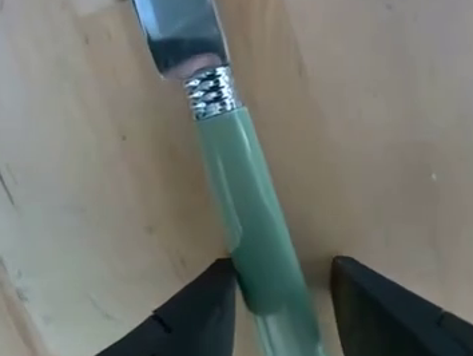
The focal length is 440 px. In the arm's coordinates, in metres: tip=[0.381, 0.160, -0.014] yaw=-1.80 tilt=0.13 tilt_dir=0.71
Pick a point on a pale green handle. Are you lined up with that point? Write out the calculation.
Pale green handle: pixel (274, 289)
Where the gripper would land: (294, 281)
Offset right in the picture ≈ -0.003 m
Offset up in the picture ≈ 0.005 m
Picture right, in the arm's axes = (cos(yaw), sin(yaw)) = (cos(-1.80), sin(-1.80)) = (-0.227, -0.974)
Picture up, in the arm's axes = (-sin(yaw), cos(yaw)) = (0.974, -0.227)
Move = offset right × picture right + offset up × picture up = -0.003 × (-0.227, -0.974) + 0.005 × (0.974, -0.227) = (0.006, 0.002) m
New position = tip + move = (0.381, 0.160) + (0.006, 0.002) = (0.387, 0.162) m
Distance to move = √(0.006² + 0.002²) = 0.006 m
Lined up (within 0.02 m)? 0.006 < 0.02, so yes
